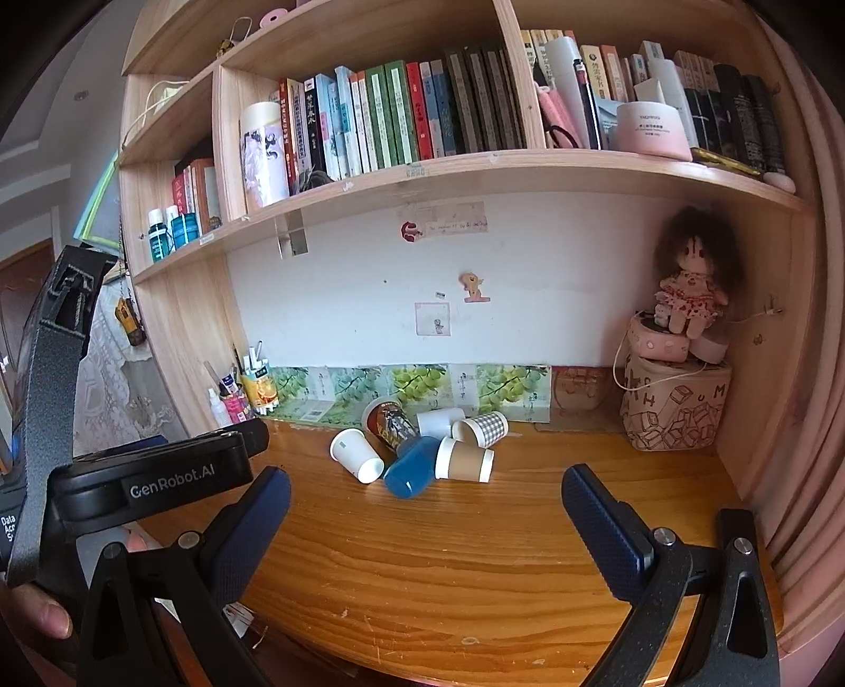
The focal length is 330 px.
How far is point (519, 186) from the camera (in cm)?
40.8
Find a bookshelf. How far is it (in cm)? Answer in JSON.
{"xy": [423, 164], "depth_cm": 26.4}
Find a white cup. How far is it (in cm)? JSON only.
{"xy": [357, 455], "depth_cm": 53.4}
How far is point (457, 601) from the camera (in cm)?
32.2
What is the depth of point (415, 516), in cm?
46.4
